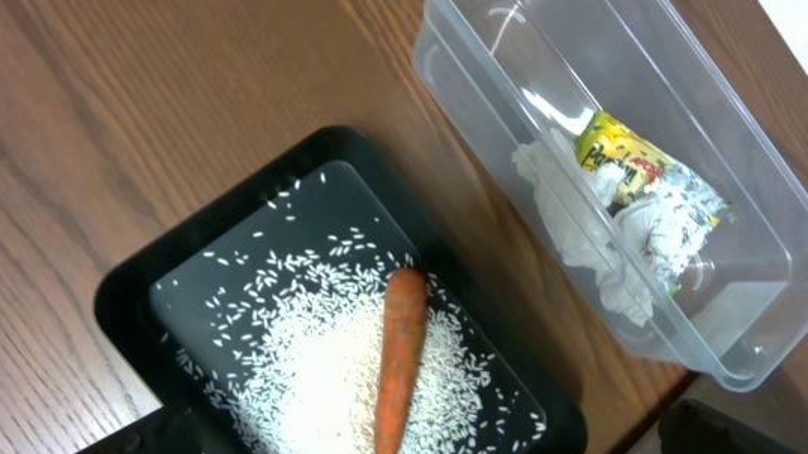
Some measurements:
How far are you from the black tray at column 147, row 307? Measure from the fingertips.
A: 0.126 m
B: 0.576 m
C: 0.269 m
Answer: C: 0.269 m
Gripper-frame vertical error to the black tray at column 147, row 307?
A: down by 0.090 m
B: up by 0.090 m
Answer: A: down by 0.090 m
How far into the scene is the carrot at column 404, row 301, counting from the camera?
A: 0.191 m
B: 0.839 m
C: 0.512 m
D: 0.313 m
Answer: D: 0.313 m
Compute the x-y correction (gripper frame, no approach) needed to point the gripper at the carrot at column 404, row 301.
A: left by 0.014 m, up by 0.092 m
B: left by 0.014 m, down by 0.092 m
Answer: B: left by 0.014 m, down by 0.092 m
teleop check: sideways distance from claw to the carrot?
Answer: left by 0.014 m
